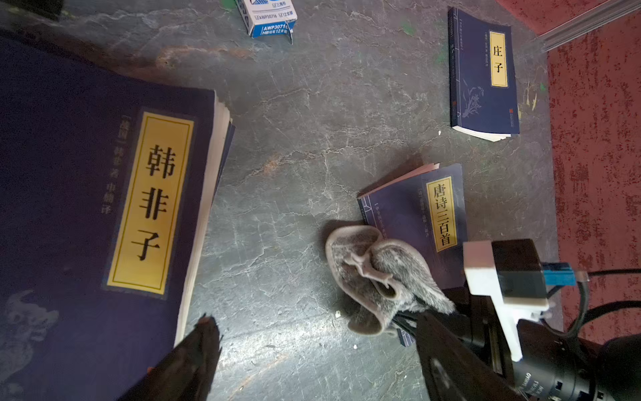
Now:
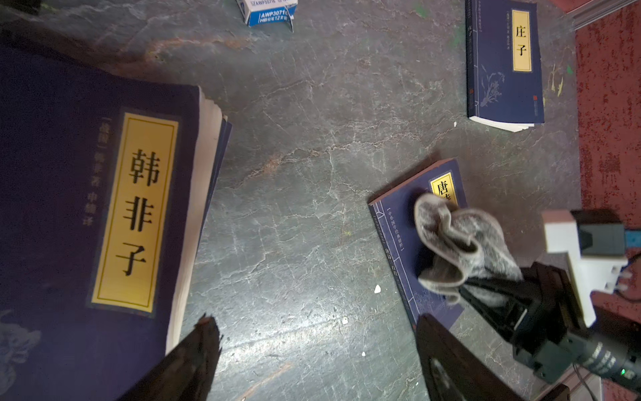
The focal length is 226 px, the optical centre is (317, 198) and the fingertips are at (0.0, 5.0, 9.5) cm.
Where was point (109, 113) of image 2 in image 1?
[129, 111]
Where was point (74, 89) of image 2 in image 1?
[95, 89]
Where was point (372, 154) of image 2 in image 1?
[364, 158]
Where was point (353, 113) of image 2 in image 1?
[346, 120]
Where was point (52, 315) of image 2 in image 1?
[69, 297]
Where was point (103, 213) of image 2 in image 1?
[120, 202]
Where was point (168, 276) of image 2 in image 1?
[180, 260]
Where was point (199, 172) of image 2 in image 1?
[211, 166]
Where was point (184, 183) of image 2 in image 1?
[198, 176]
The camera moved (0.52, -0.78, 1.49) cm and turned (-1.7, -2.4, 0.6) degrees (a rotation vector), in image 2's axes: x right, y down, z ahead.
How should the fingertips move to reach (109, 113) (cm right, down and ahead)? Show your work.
In image 1: (129, 111)
Lens distortion: small
With the camera's turn undone = (129, 111) rotated by (1.7, 2.4, -0.6) degrees = (142, 108)
Parallax in x = 142 - 109 = 33 px
Pixels from centre = 142 - 317 = -175 px
Depth = (focal length * move right - pixels from centre * move ahead) / parallax = (226 * 0.52 - (-175) * 1.49) / 33 = (117.52 - (-260.75)) / 33 = 378.27 / 33 = 11.5 cm
Right of the camera: about -10.6 cm
Down from the camera: about -4.1 cm
Offset = (right, down, depth) - fingertips = (-10.6, -4.1, 11.5) - (0.0, 5.0, 9.5) = (-10.6, -9.1, 2.0) cm
Would the fingertips close on that exact spot? no
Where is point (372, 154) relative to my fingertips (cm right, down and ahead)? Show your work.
In image 1: (364, 158)
Lens distortion: small
With the camera's turn undone = (364, 158) rotated by (1.7, 2.4, -0.6) degrees = (374, 150)
Parallax in y = 150 - 154 = -4 px, too small to triangulate
Depth: about 25.2 cm
Right of the camera: about 6.1 cm
Down from the camera: about -4.6 cm
Offset = (right, down, depth) - fingertips = (6.1, -4.6, 25.2) - (0.0, 5.0, 9.5) = (6.1, -9.6, 15.7) cm
Would the fingertips close on that exact spot? no
